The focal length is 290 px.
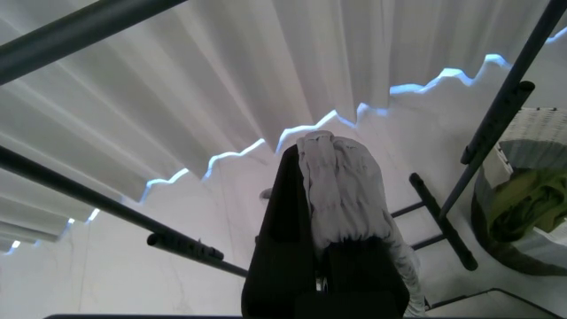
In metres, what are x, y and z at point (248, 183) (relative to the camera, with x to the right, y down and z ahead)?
(-0.176, 0.114, 1.408)

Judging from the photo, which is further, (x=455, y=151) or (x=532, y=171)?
(x=455, y=151)

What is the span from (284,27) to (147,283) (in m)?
1.244

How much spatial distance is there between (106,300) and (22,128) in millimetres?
831

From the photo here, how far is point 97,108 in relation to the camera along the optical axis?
3.423ft

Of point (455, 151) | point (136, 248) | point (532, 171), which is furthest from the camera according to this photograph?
point (136, 248)

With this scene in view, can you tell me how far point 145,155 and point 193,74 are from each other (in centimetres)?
51.5

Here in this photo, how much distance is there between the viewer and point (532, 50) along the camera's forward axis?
43.3cm

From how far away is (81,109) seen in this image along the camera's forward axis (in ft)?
3.390

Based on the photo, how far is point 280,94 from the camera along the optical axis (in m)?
1.258

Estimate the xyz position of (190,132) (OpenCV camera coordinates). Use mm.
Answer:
(-439, -132, 1323)

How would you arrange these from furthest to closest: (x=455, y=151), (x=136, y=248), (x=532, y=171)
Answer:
(x=136, y=248), (x=455, y=151), (x=532, y=171)

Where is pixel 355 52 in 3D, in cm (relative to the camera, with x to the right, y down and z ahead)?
(28.3, -43.0, 113.2)

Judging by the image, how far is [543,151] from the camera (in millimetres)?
884

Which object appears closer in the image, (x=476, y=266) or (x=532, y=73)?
(x=476, y=266)

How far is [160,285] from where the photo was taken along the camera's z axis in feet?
4.185

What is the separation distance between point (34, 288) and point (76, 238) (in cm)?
29.5

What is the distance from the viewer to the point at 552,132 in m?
0.814

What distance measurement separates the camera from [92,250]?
4.775ft

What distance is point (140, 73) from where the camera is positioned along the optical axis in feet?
3.313

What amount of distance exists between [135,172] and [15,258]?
88.2cm

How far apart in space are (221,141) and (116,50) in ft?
2.007

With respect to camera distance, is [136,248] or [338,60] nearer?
[338,60]
